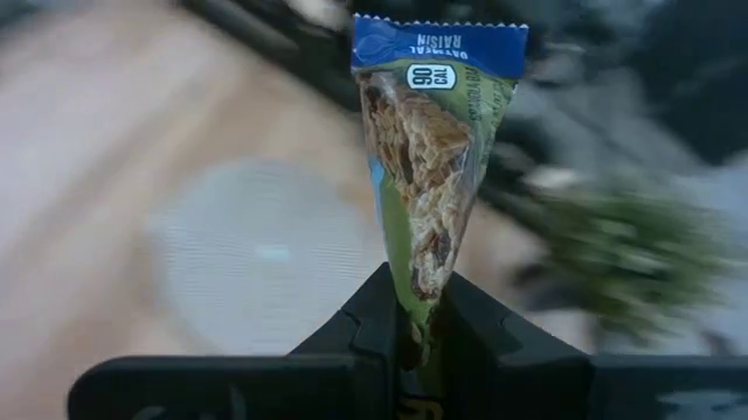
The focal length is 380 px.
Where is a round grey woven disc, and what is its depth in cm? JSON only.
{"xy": [265, 258], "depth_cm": 34.5}
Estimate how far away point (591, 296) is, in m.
0.36
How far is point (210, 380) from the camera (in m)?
0.04
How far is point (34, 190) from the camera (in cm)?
29.1
